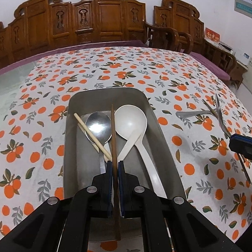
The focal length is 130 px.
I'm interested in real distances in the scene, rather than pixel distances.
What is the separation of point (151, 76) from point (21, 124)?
37.2 centimetres

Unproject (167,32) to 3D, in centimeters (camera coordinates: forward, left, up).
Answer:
(68.2, -30.3, 65.9)

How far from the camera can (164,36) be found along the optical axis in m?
0.74

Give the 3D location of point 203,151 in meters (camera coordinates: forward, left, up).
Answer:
(0.209, -0.150, -0.046)

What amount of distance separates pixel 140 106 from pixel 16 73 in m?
0.57

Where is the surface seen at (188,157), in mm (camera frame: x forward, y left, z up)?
(198, -110, -54)

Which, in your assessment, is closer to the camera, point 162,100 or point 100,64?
point 162,100

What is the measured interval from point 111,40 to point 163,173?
4.035 feet

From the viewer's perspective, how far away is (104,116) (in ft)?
0.64

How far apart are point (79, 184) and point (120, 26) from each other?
4.245 feet

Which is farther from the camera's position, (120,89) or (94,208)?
(120,89)

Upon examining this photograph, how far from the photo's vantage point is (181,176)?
17.6 cm

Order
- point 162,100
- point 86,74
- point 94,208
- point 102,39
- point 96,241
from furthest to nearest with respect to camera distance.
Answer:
point 102,39, point 86,74, point 162,100, point 96,241, point 94,208

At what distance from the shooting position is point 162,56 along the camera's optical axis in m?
0.52

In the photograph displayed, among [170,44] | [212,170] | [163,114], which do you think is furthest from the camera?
[170,44]

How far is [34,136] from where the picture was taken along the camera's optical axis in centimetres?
19.4

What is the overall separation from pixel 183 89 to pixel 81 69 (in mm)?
316

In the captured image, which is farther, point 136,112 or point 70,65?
point 70,65

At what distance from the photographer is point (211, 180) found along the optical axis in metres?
0.17

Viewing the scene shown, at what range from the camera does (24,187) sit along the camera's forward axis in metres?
0.13

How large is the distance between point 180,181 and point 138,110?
13.2 centimetres

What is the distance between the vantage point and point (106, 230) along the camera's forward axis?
0.386 ft

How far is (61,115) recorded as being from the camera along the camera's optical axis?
231 millimetres
